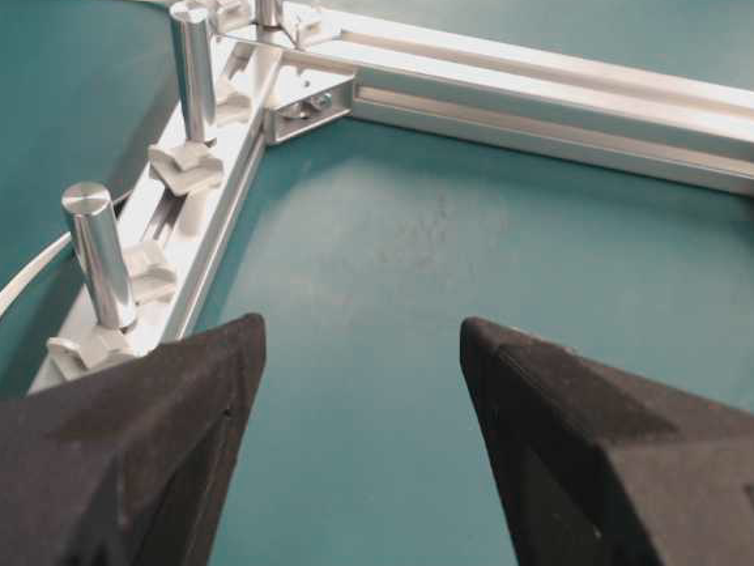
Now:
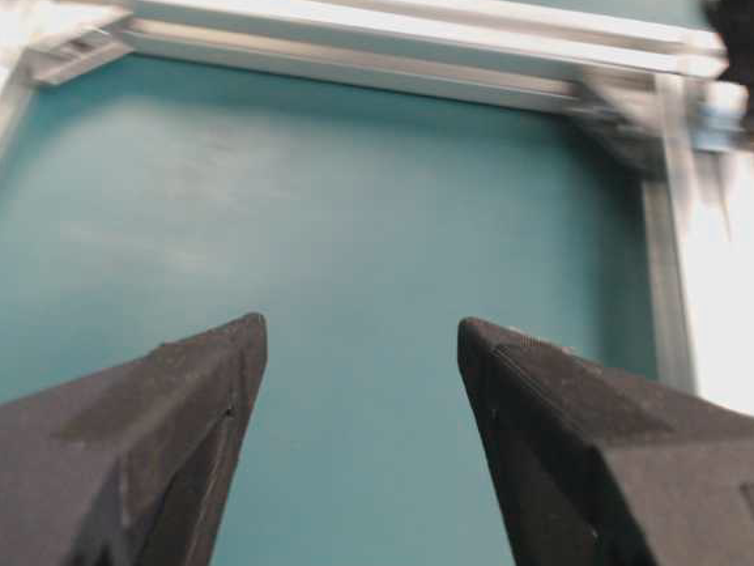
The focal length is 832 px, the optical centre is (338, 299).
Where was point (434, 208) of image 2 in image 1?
[643, 280]
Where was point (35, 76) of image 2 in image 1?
[274, 138]
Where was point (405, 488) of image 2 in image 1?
out of view
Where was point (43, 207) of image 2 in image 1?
[281, 258]
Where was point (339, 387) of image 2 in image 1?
hidden
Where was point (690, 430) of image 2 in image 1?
on the gripper
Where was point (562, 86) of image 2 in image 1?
out of view
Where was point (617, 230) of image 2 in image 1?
out of view
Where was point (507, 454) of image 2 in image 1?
on the gripper
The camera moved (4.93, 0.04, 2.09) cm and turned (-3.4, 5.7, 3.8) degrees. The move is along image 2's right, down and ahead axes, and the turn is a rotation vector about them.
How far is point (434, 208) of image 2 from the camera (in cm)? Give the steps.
Match in image 1: (643, 280)
Lens distortion: small
Corrected for the turn = (643, 280) rotated by (3.4, -5.7, -3.8) degrees = (550, 215)
Shift in x = 550 - 434 = 116 px
Pixels from centre = 550 - 338 = 212 px
Depth = (focal length * move right - pixels from centre * move ahead) / shift = (832 * 4.93 - 212 * 2.09) / 116 = (4101.76 - 443.08) / 116 = 3658.68 / 116 = 31.5 cm
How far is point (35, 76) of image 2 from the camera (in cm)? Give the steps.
Match in image 1: (274, 138)
Lens distortion: small
Corrected for the turn = (274, 138) rotated by (3.4, -5.7, -3.8) degrees = (176, 91)
Shift in x = 176 - 35 = 141 px
Pixels from centre = 176 - 338 = -162 px
Depth = (focal length * move right - pixels from centre * move ahead) / shift = (832 * 4.93 - (-162) * 2.09) / 141 = (4101.76 - (-338.58)) / 141 = 4440.34 / 141 = 31.5 cm
